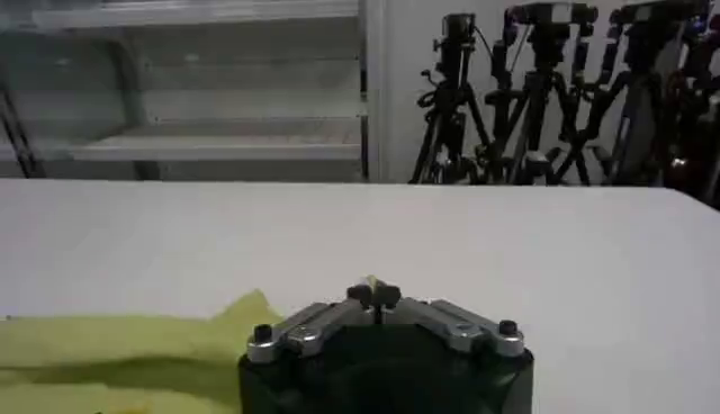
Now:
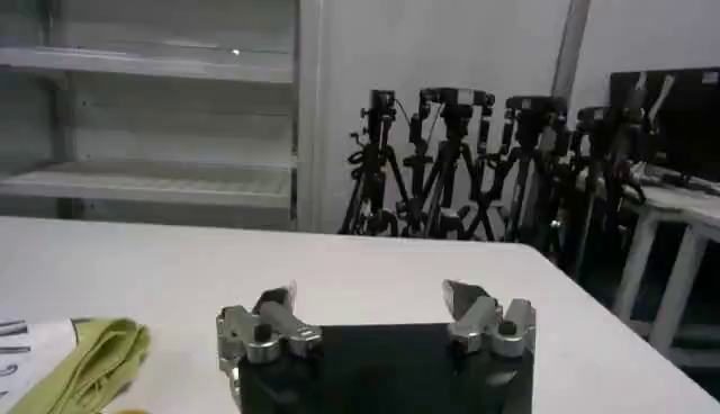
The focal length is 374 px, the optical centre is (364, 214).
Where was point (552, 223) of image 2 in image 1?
[674, 162]
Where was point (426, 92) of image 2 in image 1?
[513, 12]
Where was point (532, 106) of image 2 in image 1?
[651, 15]
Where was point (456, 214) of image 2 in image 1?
[544, 157]
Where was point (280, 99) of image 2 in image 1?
[345, 37]
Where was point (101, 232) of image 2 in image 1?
[171, 192]
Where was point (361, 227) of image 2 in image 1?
[436, 177]
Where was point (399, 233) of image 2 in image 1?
[479, 181]
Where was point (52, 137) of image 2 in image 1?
[123, 102]
